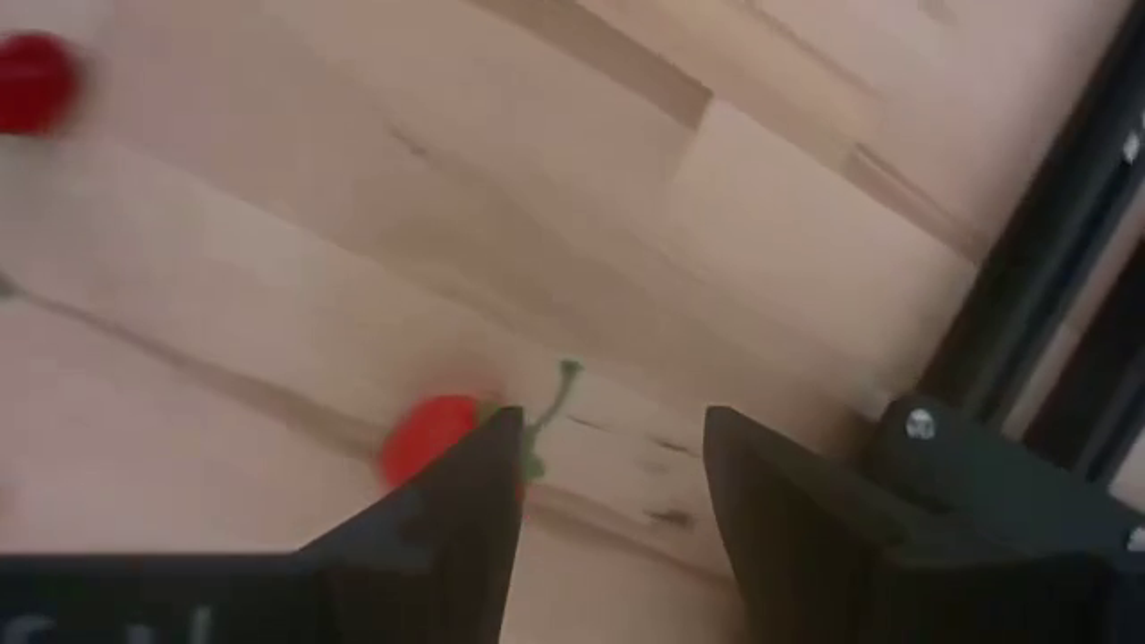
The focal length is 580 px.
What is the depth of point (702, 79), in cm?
18.1
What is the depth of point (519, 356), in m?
0.18
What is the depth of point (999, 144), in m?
0.21
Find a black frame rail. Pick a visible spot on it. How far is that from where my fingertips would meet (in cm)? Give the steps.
Where the fingertips would meet: at (623, 424), depth: about 10.9 cm
Black frame rail: at (1056, 269), depth: about 20.4 cm
Ahead = object depth - fingertip depth = 20.4 - 10.9 = 9.5 cm
Right of the fingertips: about 16.4 cm
Down from the fingertips: about -3.9 cm
Straight-line distance = sqrt(ahead^2 + right^2 + down^2) = sqrt(9.5^2 + 16.4^2 + (-3.9)^2) = 19.3 cm
